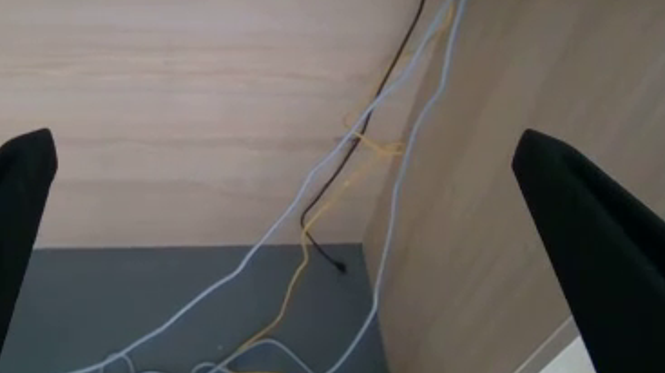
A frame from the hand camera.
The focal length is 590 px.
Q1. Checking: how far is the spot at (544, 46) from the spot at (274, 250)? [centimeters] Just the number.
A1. 74.7

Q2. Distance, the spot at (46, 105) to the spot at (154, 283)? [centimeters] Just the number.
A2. 44.4

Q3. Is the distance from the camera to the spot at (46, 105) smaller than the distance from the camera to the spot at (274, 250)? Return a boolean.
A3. true

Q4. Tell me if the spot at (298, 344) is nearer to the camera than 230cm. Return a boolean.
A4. true

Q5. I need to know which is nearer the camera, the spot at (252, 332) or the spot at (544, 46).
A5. spot at (544, 46)

